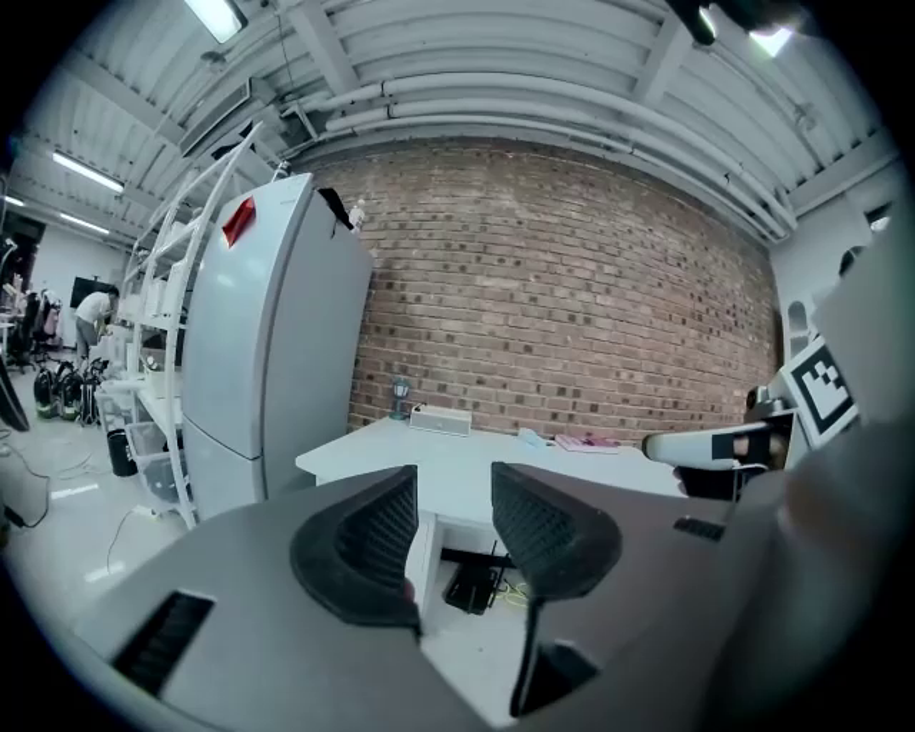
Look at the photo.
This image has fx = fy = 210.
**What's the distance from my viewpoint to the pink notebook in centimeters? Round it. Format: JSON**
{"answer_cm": 78}

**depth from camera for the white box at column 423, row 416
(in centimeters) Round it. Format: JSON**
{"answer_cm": 85}

